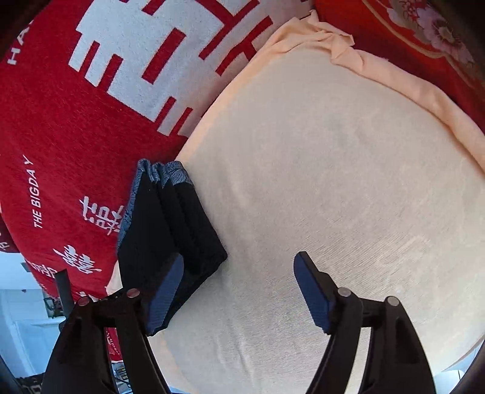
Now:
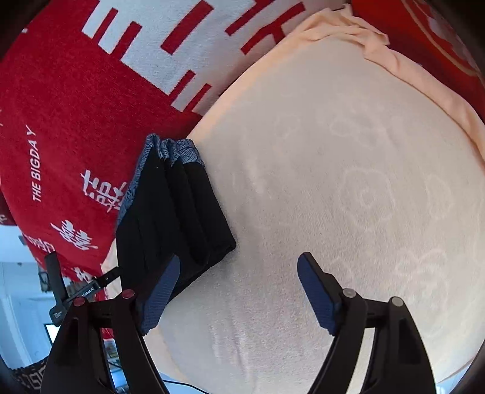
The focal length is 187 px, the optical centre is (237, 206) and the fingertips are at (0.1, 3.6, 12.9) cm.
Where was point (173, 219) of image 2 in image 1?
[168, 236]
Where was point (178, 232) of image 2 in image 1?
[172, 248]
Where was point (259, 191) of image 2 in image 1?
[244, 203]
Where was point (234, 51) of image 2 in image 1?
[210, 73]
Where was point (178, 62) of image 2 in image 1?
[159, 90]
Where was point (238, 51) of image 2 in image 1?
[213, 73]
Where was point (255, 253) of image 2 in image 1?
[246, 261]
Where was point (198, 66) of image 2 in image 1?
[177, 92]
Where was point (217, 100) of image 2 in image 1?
[200, 121]
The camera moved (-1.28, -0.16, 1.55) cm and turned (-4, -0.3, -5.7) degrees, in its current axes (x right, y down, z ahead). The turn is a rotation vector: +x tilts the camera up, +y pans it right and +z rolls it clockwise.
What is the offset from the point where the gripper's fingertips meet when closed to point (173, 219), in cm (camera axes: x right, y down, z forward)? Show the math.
Same point in image 1: (168, 236)
Lens distortion: small
With the camera's turn undone = (168, 236) rotated by (4, 0.3, 5.7) degrees = (168, 216)
Disparity in x = 168 − 173 = -5 px, too small to triangulate
Estimated depth ≈ 17.6 cm
Right of the camera ≈ -6.3 cm
Down from the camera ≈ 1.2 cm
Offset = (right, down, depth) − fingertips = (-6.3, 1.2, 17.6) − (0.1, 3.6, 12.9) = (-6.4, -2.4, 4.7) cm
Between the fingers? no
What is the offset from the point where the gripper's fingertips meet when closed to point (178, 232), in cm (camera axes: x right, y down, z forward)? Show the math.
Same point in image 1: (172, 248)
Lens distortion: small
With the camera's turn undone = (172, 248) rotated by (4, 0.3, 5.7) degrees = (171, 228)
Disparity in x = 171 − 178 = -7 px, too small to triangulate
Estimated depth ≈ 17.0 cm
Right of the camera ≈ -5.7 cm
Down from the camera ≈ 2.4 cm
Offset = (right, down, depth) − fingertips = (-5.7, 2.4, 17.0) − (0.1, 3.6, 12.9) = (-5.8, -1.2, 4.1) cm
Between the fingers? no
